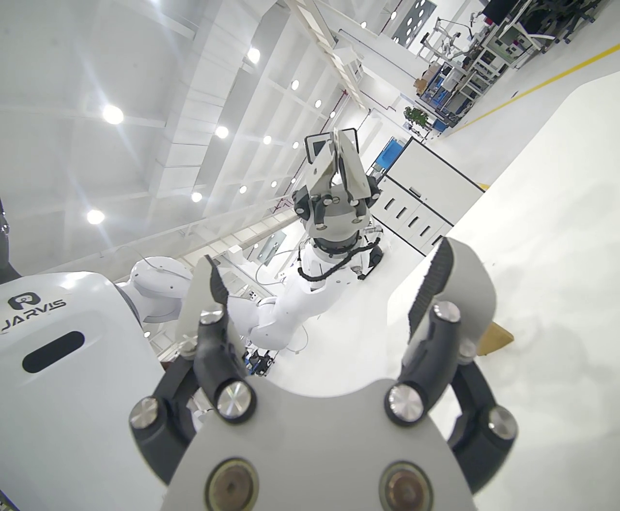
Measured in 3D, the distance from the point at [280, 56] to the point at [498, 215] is 5.4 meters.
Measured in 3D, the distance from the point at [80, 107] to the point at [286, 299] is 3.6 meters.
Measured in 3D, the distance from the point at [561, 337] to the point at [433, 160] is 2.1 meters.
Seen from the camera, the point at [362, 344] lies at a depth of 2.3 meters.
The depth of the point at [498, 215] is 0.4 meters.
